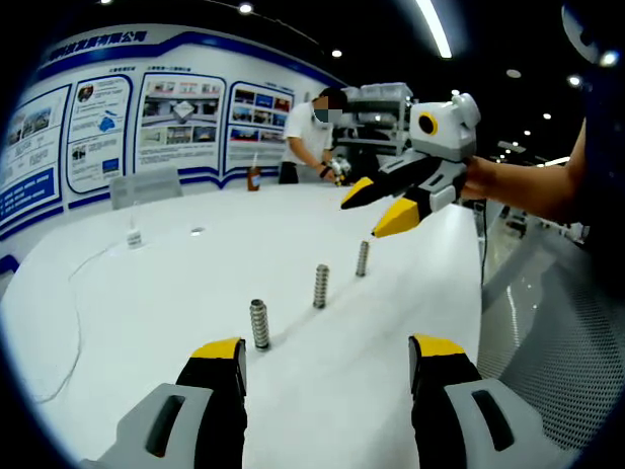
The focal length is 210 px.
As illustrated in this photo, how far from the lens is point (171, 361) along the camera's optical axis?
0.487 feet

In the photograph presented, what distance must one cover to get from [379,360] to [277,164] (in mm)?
2785

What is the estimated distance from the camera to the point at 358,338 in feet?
0.687

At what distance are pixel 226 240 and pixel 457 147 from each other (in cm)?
44.1

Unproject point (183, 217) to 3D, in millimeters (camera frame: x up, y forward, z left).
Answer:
(55, 585, 403)

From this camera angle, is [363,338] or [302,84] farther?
[302,84]

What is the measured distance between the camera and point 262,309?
17.3 centimetres

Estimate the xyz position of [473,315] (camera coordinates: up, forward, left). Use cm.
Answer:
(-11.8, 23.2, -23.4)

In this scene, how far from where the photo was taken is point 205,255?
36.3 cm

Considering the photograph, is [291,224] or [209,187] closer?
[291,224]

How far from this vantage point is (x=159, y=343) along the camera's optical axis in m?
0.164

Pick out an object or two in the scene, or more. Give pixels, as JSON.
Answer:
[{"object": "table", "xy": [125, 326]}]

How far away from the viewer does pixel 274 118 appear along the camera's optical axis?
2409 mm

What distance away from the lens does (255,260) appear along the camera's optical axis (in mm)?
365

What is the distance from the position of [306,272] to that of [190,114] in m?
2.188

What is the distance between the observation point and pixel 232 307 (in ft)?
0.798

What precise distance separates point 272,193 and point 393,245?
70.7 centimetres

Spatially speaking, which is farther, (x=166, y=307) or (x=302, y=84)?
(x=302, y=84)
